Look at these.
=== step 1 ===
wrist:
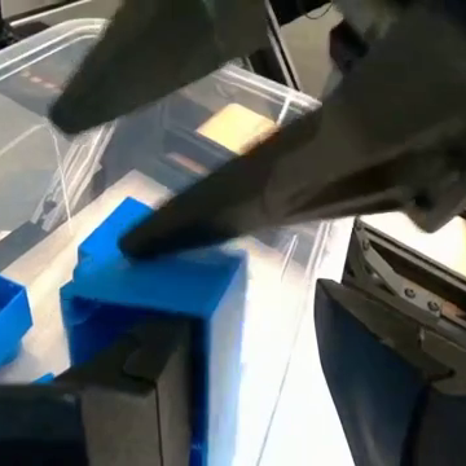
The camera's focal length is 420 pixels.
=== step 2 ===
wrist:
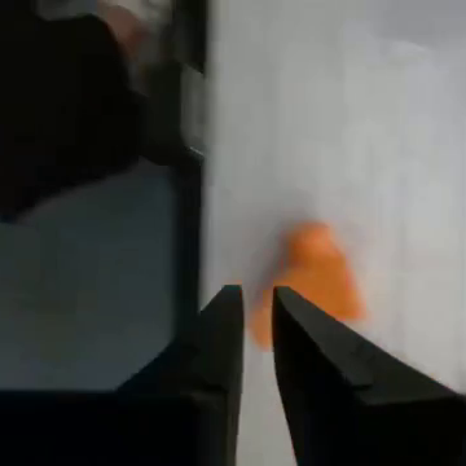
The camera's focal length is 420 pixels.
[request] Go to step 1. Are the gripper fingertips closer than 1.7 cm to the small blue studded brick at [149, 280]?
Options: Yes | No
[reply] No
